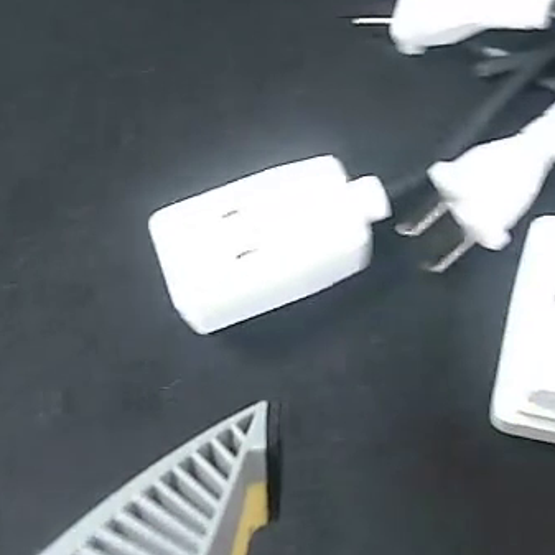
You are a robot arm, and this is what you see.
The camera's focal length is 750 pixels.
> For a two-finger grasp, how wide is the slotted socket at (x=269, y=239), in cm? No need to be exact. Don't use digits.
three centimetres
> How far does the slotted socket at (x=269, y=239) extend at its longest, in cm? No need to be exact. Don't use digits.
six centimetres
